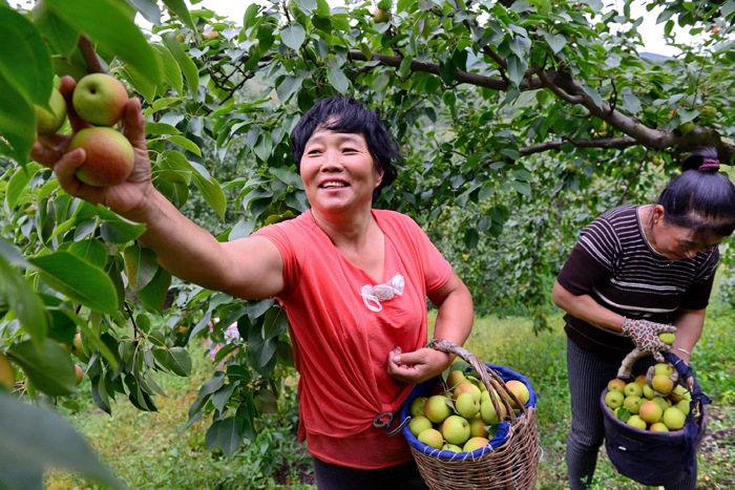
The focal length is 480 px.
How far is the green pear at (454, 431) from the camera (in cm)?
125.6
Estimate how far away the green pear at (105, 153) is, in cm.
57.6
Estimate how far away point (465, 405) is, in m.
1.294
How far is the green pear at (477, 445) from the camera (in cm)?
122.3
